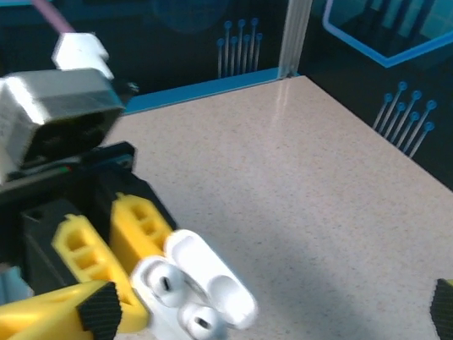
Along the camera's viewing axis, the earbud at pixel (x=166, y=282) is 16 cm out.
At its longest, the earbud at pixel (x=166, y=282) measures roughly 2 cm.
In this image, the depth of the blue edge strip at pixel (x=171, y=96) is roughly 77 cm.
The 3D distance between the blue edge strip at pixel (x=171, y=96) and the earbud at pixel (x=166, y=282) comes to 68 cm.
